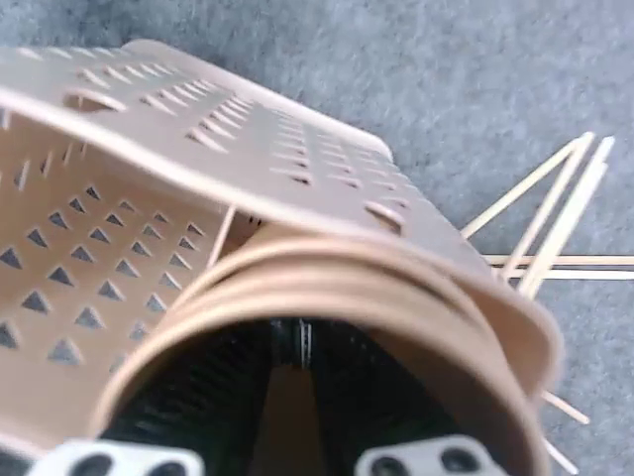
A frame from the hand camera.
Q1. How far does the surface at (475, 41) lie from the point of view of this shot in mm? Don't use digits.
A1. two hundred fifty-eight millimetres

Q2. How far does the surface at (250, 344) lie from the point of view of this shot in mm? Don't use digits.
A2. one hundred thirteen millimetres

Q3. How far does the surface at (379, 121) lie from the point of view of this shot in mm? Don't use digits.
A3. two hundred fifty-three millimetres

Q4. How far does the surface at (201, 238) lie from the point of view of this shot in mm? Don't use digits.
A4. two hundred thirty-five millimetres

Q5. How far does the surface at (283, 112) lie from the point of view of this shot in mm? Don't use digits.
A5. two hundred forty millimetres

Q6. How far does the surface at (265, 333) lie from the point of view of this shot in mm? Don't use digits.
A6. one hundred nineteen millimetres

